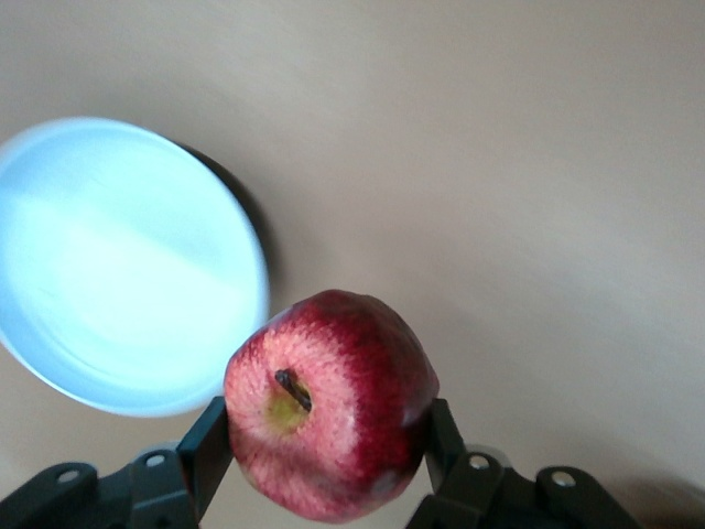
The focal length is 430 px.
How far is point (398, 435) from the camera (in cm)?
12.3
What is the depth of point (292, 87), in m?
0.263
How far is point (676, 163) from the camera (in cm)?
26.2
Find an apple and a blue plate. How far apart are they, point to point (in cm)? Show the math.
Apple: pixel (331, 402), depth ≈ 12.3 cm
Blue plate: pixel (111, 265), depth ≈ 29.5 cm
Gap across the image ≈ 16.8 cm
Depth gap = 29.5 − 12.3 = 17.2 cm
Straight-line distance = √(gap across the image² + depth gap²) = √(16.8² + 17.2²) = 24.0 cm
